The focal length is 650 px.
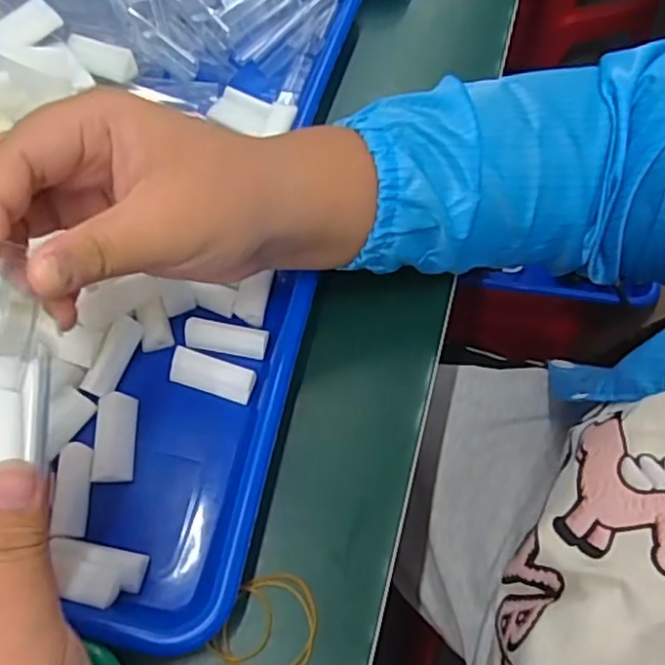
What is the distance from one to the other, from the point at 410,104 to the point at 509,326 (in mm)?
462

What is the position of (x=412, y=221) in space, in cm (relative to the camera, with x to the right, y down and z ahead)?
(4.1, -5.6, 33.4)

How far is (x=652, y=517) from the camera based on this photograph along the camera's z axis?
0.270 meters

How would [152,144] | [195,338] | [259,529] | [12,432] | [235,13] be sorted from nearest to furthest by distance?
[12,432] < [152,144] < [259,529] < [195,338] < [235,13]

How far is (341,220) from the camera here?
318 millimetres

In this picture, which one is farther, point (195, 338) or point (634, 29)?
point (634, 29)

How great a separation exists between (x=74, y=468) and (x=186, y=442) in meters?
0.058

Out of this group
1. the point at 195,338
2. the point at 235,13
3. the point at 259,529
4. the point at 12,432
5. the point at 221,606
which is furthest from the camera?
the point at 235,13

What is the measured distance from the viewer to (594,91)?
0.382 m

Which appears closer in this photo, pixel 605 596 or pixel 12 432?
pixel 12 432

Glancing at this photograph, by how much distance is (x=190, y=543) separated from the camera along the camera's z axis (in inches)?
12.48

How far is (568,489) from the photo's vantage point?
29.5 cm

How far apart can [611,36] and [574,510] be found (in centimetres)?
159.1

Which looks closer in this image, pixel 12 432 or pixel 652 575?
pixel 12 432

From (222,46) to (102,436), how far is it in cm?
29.5

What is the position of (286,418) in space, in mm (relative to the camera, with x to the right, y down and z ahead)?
(-26, 49, 363)

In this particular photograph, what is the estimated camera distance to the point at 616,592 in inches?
10.65

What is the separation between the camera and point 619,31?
1.552 metres

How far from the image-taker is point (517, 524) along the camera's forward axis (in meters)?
0.471

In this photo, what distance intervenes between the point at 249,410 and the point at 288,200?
0.401 ft

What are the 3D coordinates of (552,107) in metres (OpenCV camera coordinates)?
(0.121, -0.123, 0.369)

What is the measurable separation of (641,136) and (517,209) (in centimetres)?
7.5

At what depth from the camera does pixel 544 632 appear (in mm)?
280
